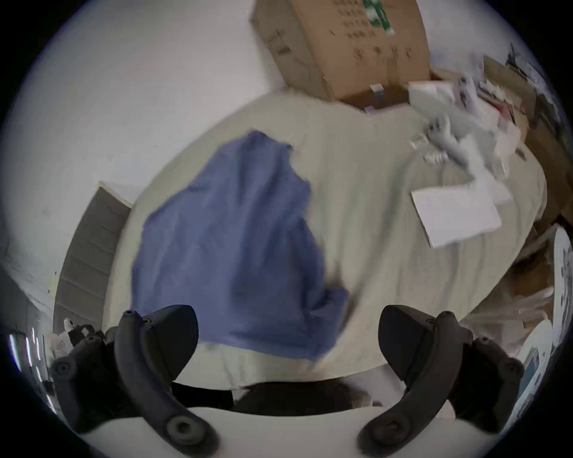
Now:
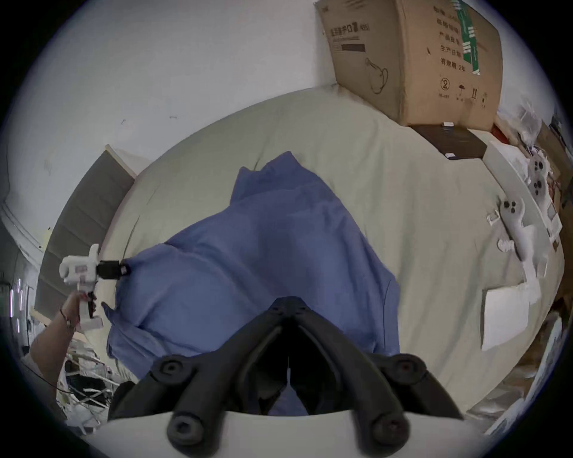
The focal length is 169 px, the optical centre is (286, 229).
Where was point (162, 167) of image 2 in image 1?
[153, 188]
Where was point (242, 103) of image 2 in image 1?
[210, 120]
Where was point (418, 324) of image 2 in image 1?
[338, 225]
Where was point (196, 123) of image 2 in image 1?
[175, 146]
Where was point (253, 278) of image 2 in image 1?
[221, 229]
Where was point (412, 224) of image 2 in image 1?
[327, 163]
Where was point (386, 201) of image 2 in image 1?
[306, 155]
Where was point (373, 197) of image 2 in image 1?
[298, 156]
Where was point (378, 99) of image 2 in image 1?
[313, 87]
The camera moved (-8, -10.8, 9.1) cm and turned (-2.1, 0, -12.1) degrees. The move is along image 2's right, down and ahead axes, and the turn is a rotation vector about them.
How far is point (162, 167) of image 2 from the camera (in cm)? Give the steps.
Match in image 1: (153, 188)
Lens distortion: too large to triangulate
Depth by eye ≈ 67.8 cm
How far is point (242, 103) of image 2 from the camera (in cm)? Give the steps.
Match in image 1: (210, 120)
Lens distortion: too large to triangulate
Depth by eye ≈ 72.8 cm
